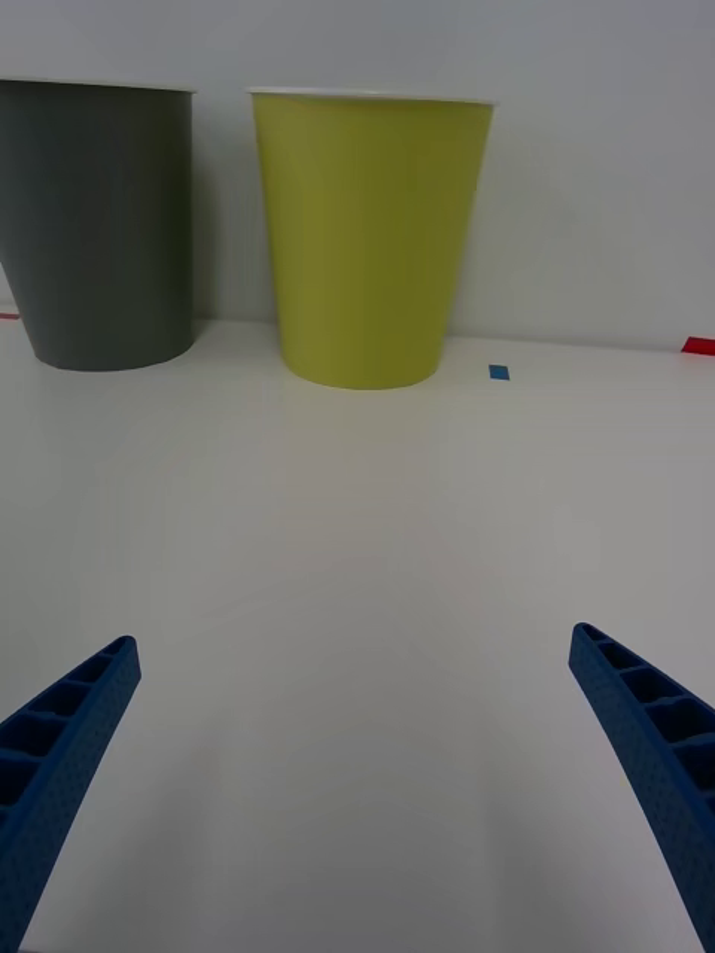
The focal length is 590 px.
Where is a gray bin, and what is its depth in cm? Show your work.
Pixel: (100, 222)
Endpoints: (97, 85), (97, 371)
Apparent span = 371 - 85 = 286 px
Real span ~ 23.3 cm
Depth = focal length * real span / apparent span = 590 * 23.3 / 286 = 48.1 cm
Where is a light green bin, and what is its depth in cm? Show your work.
Pixel: (368, 240)
Endpoints: (358, 389), (372, 96)
Apparent span = sqrt((372 - 358)**2 + (389 - 96)**2) = 293 px
Real span ~ 23.0 cm
Depth = focal length * real span / apparent span = 590 * 23.0 / 293 = 46.3 cm
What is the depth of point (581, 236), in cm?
62.4
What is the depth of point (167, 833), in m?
0.206
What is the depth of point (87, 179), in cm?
45.8
